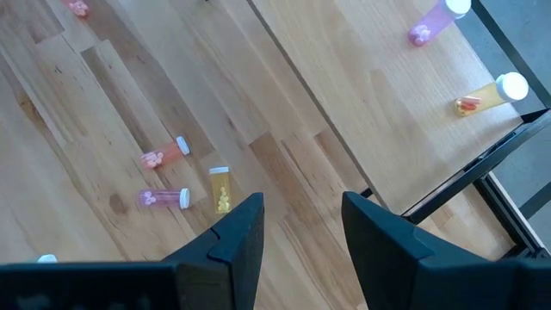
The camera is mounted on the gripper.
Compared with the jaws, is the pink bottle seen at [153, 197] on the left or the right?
Left
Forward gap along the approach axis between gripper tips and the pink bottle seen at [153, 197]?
24.6 cm
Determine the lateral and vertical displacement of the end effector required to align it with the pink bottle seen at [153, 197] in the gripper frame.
19.0 cm left, then 13.6 cm down
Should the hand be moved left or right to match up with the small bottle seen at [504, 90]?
Right
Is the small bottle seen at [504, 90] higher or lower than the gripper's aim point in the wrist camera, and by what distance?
2.3 cm up
